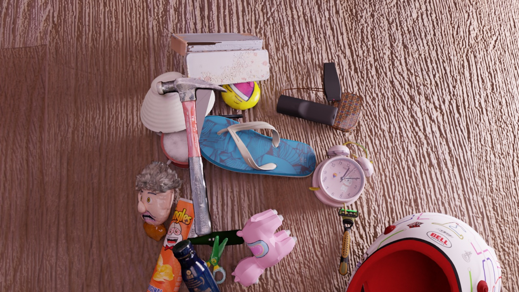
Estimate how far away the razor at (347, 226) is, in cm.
82.9
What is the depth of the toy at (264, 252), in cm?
79.1
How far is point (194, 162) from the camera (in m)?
0.754
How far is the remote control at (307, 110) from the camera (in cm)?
87.9
